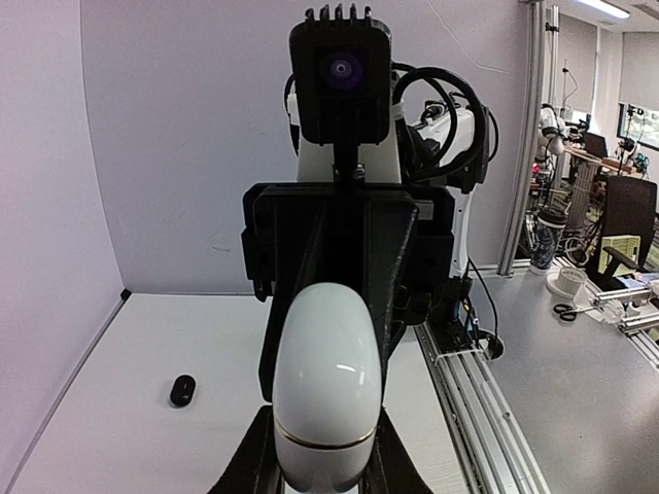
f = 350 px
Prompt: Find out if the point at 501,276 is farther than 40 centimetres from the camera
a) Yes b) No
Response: a

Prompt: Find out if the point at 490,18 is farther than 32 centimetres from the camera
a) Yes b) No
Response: a

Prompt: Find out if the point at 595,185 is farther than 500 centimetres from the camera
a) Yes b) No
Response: b

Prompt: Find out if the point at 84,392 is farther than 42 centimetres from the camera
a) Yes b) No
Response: a

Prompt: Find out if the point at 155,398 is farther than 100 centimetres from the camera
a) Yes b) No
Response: b

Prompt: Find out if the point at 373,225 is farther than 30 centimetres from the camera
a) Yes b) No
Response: b

